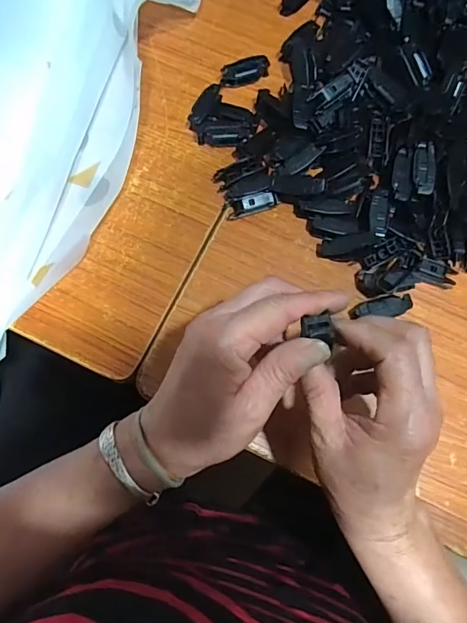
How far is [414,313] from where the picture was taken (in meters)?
0.387

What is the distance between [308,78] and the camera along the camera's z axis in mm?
426

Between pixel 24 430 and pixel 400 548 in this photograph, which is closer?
pixel 400 548

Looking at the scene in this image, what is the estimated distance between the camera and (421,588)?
0.258 m

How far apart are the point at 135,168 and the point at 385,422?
0.316 meters

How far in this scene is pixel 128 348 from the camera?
14.85 inches

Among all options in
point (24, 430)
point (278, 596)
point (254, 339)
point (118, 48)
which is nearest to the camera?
point (254, 339)

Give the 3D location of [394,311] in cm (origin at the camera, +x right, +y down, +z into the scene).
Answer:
(13.6, 0.0, 37.6)

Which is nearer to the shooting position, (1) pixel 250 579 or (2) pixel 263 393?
(2) pixel 263 393

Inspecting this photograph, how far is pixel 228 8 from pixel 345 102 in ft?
0.605

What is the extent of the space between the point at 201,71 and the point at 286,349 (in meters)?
0.333

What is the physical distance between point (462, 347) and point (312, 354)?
0.656ft

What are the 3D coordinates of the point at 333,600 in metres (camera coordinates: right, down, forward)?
(0.070, 0.204, 0.315)

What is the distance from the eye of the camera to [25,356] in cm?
49.2

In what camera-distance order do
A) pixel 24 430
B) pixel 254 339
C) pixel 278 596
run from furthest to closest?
pixel 24 430 > pixel 278 596 > pixel 254 339

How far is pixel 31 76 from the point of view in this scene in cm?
41.1

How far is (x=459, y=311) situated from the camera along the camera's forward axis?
1.287ft

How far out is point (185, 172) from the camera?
42.2 centimetres

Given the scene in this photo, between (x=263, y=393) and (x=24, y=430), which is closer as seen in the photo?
(x=263, y=393)

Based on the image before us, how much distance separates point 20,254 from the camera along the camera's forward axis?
0.378m

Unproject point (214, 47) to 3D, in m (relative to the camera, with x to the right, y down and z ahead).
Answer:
(-0.019, -0.272, 0.458)

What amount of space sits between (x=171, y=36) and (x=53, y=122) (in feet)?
0.566

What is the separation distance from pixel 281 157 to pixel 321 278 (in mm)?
119
